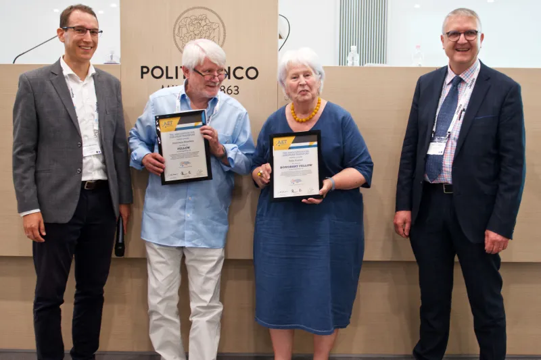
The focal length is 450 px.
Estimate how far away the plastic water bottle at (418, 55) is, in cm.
370.5
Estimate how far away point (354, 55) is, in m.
3.494
